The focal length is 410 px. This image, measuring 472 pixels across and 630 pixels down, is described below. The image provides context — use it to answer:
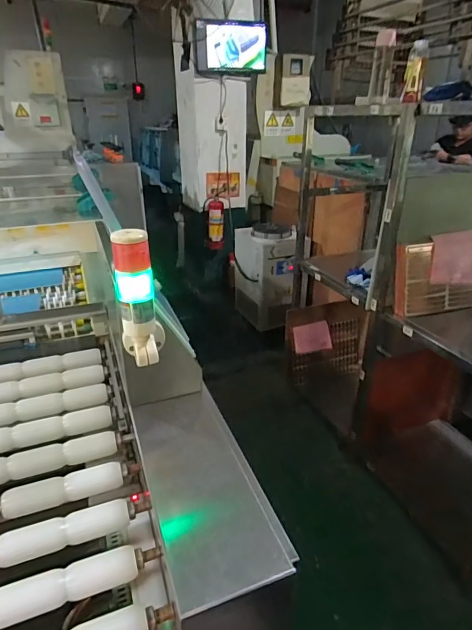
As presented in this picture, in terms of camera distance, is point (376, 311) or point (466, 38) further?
point (376, 311)

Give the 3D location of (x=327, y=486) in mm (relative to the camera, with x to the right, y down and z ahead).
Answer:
(424, 789, 1884)

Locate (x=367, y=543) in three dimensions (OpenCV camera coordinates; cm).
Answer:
(54.4, 94.1, 168.4)

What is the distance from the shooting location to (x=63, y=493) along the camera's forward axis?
65.4 cm

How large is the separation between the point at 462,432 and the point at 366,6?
2.063 metres

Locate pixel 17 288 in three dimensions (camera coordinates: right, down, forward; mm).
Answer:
(-783, -94, 1460)

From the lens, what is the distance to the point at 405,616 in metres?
1.464

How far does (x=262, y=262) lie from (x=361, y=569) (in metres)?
1.871

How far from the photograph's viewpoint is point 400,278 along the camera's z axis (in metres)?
1.562

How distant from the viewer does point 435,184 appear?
1.455 metres

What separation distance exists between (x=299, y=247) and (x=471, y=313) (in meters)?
0.879

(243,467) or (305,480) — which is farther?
(305,480)

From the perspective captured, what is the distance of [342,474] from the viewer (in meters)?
1.920

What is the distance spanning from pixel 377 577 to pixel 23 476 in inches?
57.79

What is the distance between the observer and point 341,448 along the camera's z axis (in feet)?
6.765

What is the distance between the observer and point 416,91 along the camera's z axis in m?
1.389

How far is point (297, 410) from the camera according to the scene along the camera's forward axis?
2.346 metres

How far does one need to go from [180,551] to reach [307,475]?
1.567 m

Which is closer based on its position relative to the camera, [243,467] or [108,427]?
[243,467]

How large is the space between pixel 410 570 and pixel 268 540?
4.588ft

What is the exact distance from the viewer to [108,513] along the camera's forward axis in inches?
24.23

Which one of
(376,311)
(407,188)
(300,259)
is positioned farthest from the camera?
(300,259)

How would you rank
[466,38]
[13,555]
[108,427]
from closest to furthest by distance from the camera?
[13,555] → [108,427] → [466,38]
